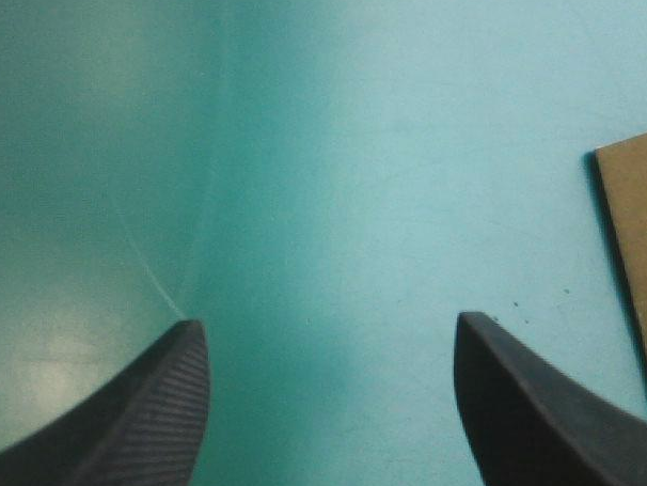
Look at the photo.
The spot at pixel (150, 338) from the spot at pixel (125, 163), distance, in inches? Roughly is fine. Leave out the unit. 4
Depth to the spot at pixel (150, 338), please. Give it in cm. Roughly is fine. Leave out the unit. 27
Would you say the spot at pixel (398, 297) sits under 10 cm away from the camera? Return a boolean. False
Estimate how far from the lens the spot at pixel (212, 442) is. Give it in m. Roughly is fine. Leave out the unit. 0.27
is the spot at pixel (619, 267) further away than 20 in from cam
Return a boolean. False
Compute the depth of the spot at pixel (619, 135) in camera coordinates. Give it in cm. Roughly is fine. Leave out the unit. 31
